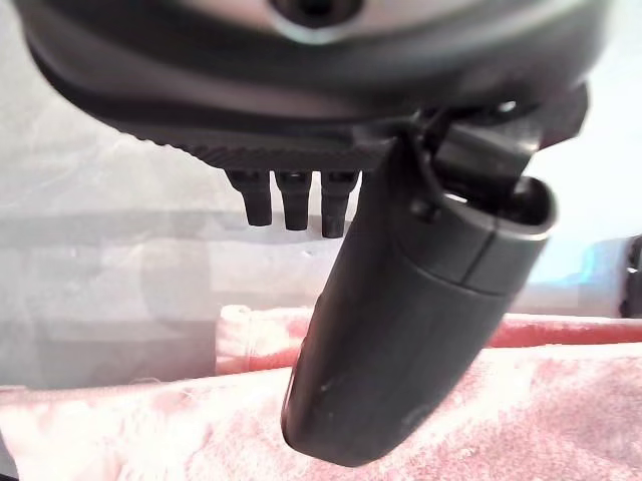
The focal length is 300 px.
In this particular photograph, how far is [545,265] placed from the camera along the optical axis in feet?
0.601

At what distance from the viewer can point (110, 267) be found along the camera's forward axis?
9.17 inches

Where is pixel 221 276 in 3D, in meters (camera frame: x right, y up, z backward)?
(-0.074, -0.018, -0.221)

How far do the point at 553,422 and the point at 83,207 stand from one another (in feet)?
1.121

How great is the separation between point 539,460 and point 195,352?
0.226 meters

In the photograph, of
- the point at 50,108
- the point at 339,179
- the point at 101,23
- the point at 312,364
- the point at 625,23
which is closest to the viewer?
the point at 101,23

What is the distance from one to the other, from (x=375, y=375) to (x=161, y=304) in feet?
0.706

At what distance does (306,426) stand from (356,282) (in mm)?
46

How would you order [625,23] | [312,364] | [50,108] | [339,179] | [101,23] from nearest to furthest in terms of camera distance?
[101,23] < [312,364] < [339,179] < [625,23] < [50,108]

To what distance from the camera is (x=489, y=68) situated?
0.135 feet

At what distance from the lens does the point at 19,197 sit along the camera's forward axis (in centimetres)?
23.9

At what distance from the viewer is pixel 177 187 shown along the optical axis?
0.714 ft

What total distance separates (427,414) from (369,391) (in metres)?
0.014

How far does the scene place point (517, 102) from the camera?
0.047 meters

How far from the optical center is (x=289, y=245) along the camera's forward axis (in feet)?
0.687

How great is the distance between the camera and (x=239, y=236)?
0.705 feet

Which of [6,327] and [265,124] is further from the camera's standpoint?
[6,327]

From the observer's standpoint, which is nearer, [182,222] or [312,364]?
[312,364]

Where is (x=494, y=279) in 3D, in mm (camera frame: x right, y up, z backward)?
(27, -4, -48)

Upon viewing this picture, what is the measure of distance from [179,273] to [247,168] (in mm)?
168

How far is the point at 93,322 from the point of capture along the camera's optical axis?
0.789 feet

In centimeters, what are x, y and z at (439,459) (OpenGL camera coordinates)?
(6.4, -11.2, -16.2)

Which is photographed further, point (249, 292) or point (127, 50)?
point (249, 292)
